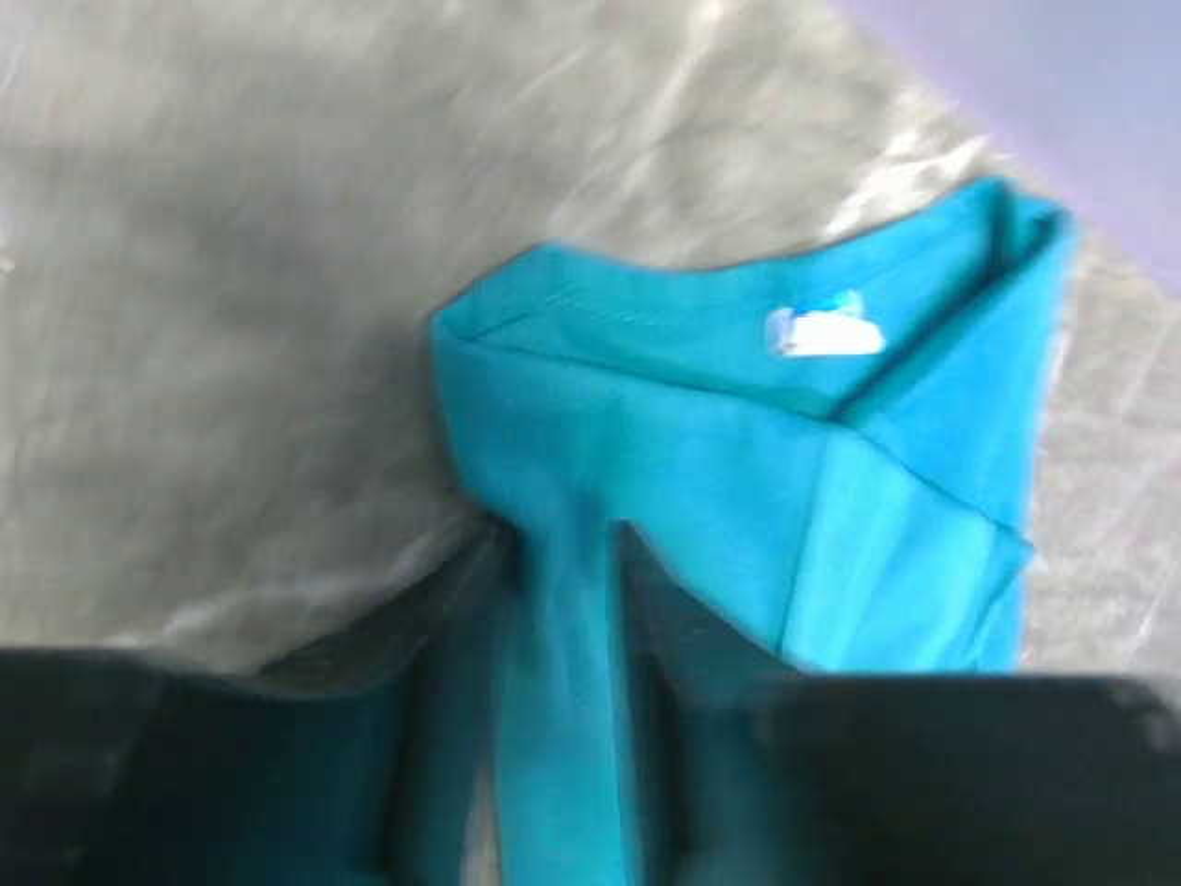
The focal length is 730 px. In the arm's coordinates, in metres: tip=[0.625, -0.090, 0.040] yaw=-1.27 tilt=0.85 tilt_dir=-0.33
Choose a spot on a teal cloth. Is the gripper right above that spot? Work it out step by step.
Teal cloth: at (554, 683)
Going straight down, the gripper lands at: (547, 526)
Error right in the image ≈ 0.001 m
Error up in the image ≈ -0.037 m
Image right, in the arm's axes = (cos(yaw), sin(yaw)) = (cos(-1.27), sin(-1.27)) = (0.296, -0.955)
Image up, in the arm's axes = (-sin(yaw), cos(yaw)) = (0.955, 0.296)
Move = error right · image right + error up · image up = 0.001 · (0.296, -0.955) + (-0.037) · (0.955, 0.296) = (-0.035, -0.012) m
New position = tip + move = (0.625, -0.090) + (-0.035, -0.012) = (0.590, -0.102) m
Length of the move = √((-0.035)² + (-0.012)²) = 0.037 m
Lined up (within 0.02 m)? 0.037 ≥ 0.02, so no
